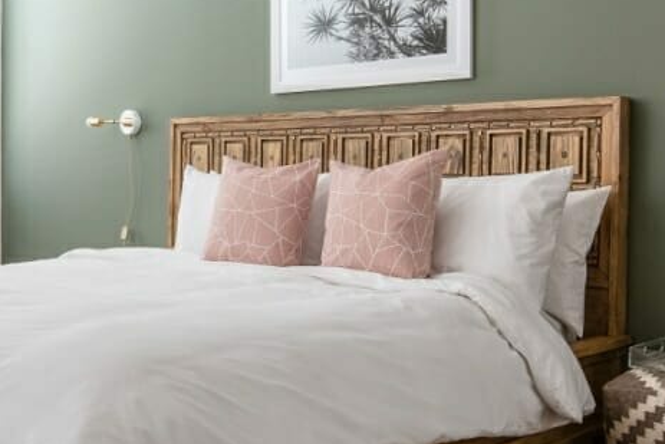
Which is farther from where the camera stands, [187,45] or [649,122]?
[187,45]

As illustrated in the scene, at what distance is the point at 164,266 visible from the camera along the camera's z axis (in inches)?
135

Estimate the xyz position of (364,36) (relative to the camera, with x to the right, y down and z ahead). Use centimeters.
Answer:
(12, -70, 398)

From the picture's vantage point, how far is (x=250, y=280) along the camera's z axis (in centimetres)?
305

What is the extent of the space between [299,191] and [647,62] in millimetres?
1145

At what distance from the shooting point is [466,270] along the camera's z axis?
3.22 m

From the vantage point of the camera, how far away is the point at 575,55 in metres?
3.47

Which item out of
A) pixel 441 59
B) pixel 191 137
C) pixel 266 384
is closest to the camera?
pixel 266 384

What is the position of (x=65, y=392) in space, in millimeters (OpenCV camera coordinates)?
(-473, 304, 1832)

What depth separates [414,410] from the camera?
96.1 inches

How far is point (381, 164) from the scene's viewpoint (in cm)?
386

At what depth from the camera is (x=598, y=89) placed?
3426 millimetres

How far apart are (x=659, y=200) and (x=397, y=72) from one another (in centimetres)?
105

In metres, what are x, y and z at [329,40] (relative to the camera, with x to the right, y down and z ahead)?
(-0.01, -0.70, 4.08)

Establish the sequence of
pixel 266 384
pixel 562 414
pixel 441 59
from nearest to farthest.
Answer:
pixel 266 384
pixel 562 414
pixel 441 59

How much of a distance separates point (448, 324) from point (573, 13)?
1.30 meters

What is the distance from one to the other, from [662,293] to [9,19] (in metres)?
3.66

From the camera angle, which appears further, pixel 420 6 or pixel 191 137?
pixel 191 137

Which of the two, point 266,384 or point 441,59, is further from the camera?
point 441,59

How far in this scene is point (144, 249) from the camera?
3893 millimetres

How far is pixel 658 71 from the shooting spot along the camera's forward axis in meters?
3.30

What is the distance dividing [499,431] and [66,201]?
10.1ft

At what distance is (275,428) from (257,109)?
96.8 inches
